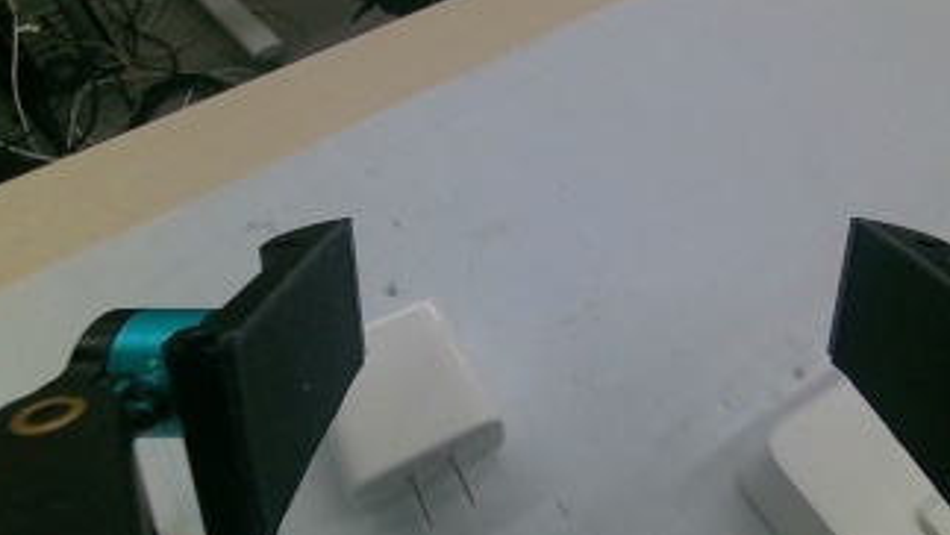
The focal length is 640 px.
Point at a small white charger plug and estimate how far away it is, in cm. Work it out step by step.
Location: (410, 407)
Endpoints: (337, 457), (482, 385)
Apparent size = √((482 - 337)² + (457 - 385)²) = 162 px
Actual size ≈ 4.5 cm
Distance = focal length · actual size / apparent size = 640 · 4.5 / 162 = 17.8 cm
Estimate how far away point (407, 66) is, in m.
0.33
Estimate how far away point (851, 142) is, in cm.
29.2
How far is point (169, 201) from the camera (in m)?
0.26
